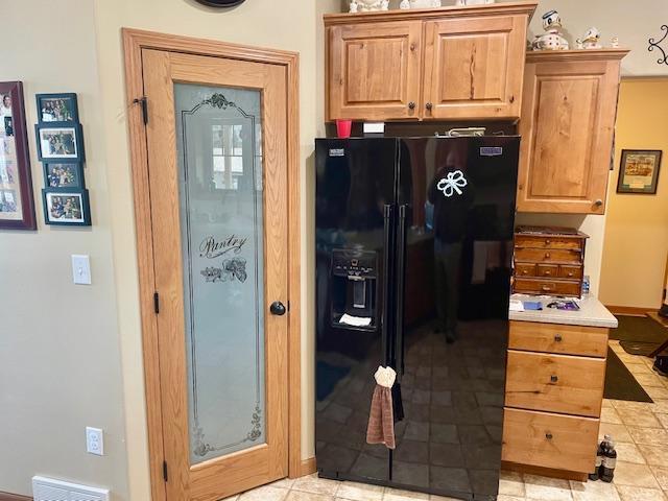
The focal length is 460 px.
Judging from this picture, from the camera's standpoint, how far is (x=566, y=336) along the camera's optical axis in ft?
7.63

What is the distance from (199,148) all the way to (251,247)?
535 mm

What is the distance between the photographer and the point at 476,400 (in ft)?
7.54

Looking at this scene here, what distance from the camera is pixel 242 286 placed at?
7.59ft

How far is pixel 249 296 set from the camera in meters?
2.34

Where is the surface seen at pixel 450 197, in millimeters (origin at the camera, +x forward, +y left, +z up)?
(2148, -548, 248)

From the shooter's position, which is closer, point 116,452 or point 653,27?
point 116,452

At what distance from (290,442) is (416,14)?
232 cm

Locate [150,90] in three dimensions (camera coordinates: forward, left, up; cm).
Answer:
(194, 78, 68)

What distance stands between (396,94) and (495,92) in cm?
48

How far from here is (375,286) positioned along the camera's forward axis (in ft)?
7.51

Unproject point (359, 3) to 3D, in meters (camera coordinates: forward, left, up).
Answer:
(2.38, -0.13, 1.29)

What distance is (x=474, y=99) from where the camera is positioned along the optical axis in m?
2.27

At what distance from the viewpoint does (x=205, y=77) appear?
6.72 feet

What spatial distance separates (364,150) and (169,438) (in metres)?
1.68

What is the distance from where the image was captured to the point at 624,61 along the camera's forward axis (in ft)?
8.88

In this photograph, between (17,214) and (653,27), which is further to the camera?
(653,27)

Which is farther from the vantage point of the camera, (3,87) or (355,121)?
(355,121)

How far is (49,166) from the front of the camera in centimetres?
193

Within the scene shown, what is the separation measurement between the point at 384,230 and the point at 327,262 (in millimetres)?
344

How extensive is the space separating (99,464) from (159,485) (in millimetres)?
293
